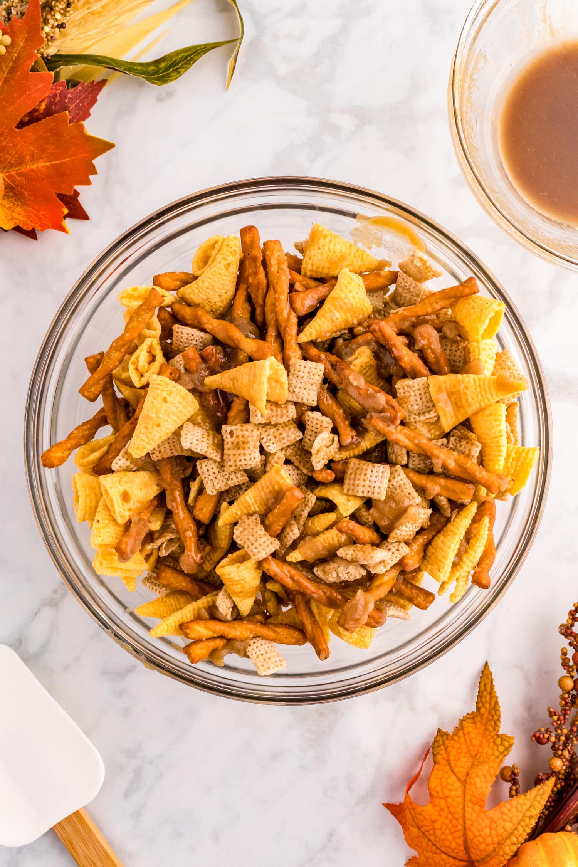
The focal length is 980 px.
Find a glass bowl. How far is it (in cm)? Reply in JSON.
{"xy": [103, 325], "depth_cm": 49.4}
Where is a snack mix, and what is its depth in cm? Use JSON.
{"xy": [298, 443], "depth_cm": 42.1}
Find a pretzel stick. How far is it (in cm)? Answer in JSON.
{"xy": [436, 453], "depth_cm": 40.2}
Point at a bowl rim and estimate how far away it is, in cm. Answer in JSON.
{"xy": [36, 466], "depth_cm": 47.6}
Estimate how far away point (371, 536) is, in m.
0.406
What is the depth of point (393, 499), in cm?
40.6
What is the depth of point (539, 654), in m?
0.513
